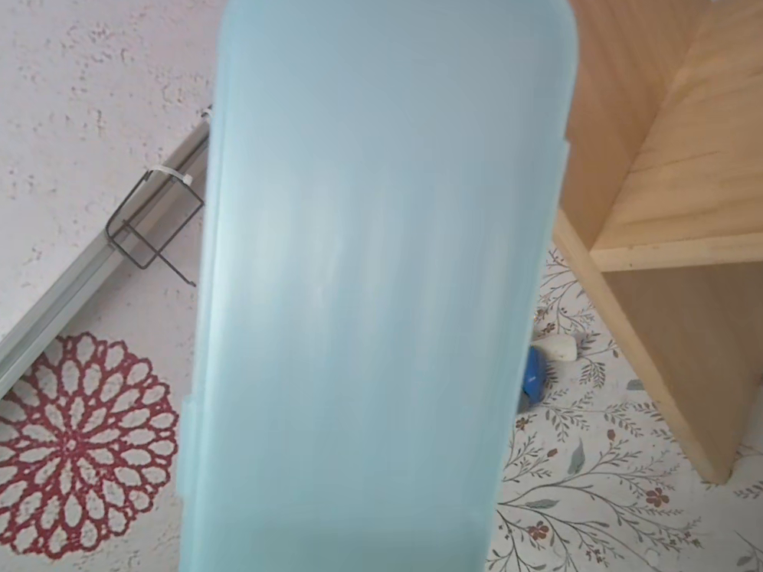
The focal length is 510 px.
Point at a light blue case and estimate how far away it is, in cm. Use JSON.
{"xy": [396, 68], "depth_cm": 10.4}
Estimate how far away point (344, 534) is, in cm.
12.6
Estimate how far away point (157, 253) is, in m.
0.508
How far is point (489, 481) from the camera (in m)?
0.121
